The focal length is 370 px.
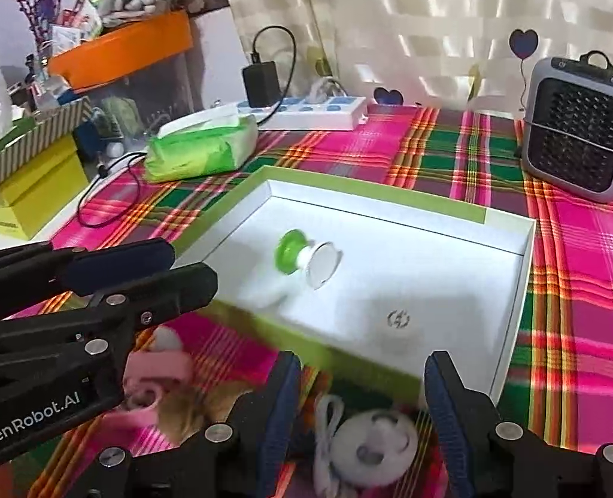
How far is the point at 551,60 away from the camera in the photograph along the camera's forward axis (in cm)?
25.3

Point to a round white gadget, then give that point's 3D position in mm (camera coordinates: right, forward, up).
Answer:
(375,448), at (28, 144, -88)

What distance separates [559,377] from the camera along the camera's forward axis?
166 mm

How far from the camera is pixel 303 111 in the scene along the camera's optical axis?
0.484 meters

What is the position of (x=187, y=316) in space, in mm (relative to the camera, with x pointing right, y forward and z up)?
(-88, 257, -48)

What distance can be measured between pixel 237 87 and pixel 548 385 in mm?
664

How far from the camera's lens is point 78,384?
7.7 centimetres

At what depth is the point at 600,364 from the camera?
16.3 cm

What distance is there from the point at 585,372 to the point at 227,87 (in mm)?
695

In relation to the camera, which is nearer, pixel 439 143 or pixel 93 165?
pixel 439 143

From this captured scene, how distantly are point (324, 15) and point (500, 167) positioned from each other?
0.342 meters

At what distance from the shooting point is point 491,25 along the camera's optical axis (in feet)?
1.186

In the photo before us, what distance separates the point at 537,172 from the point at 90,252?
375 millimetres

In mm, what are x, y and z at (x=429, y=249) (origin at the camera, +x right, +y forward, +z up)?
(92, 266, 0)

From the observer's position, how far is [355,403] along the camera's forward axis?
0.186 meters

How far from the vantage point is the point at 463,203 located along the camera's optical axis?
0.808 feet

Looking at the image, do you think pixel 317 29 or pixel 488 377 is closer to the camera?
pixel 488 377

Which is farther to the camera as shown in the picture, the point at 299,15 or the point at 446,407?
the point at 299,15
